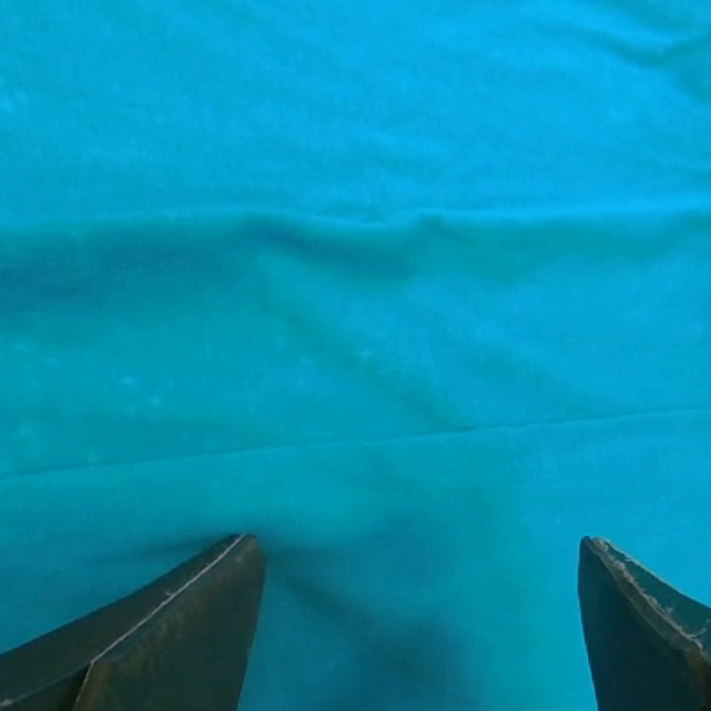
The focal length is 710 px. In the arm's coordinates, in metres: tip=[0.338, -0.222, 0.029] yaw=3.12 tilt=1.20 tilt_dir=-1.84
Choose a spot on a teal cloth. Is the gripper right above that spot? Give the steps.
Teal cloth: pixel (421, 295)
Where the gripper would land: (370, 563)
Gap right in the picture ~ 0.012 m
Gap up in the picture ~ 0.073 m
Picture right, in the arm's axes = (cos(yaw), sin(yaw)) = (cos(3.12), sin(3.12)) = (-1.000, 0.022)
Picture up, in the arm's axes = (-sin(yaw), cos(yaw)) = (-0.022, -1.000)
Move = gap right * picture right + gap up * picture up = 0.012 * (-1.000, 0.022) + 0.073 * (-0.022, -1.000) = (-0.014, -0.073) m
Goal = tip + move = (0.338, -0.222) + (-0.014, -0.073) = (0.324, -0.295) m
Distance to move = sqrt((-0.014)**2 + (-0.073)**2) = 0.074 m
Lined up (within 0.02 m)? 0.074 >= 0.02, so no
